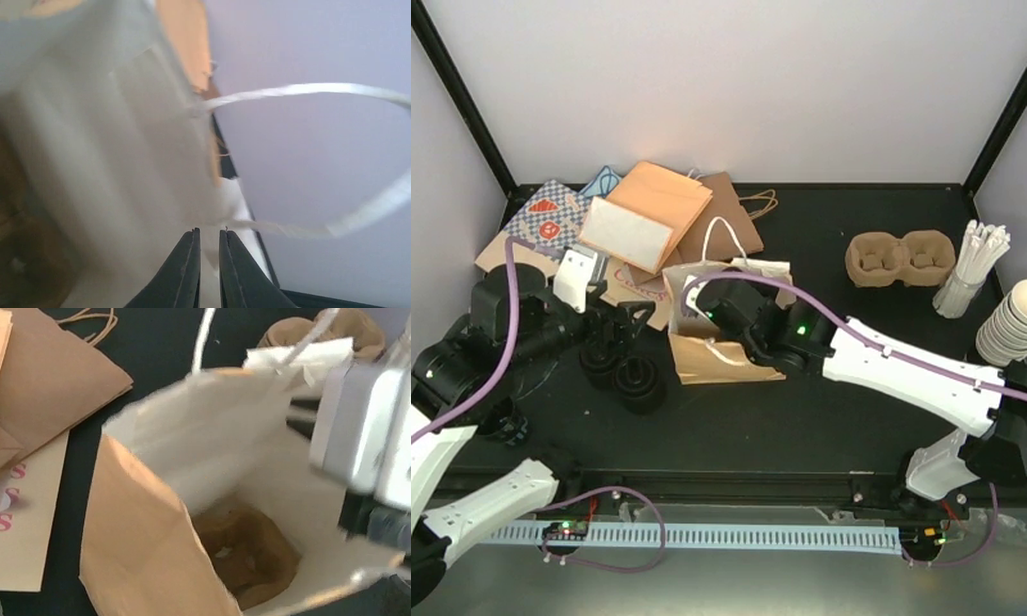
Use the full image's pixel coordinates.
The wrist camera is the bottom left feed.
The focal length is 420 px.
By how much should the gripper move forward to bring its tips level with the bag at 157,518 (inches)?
4.3 inches
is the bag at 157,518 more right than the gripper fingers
no
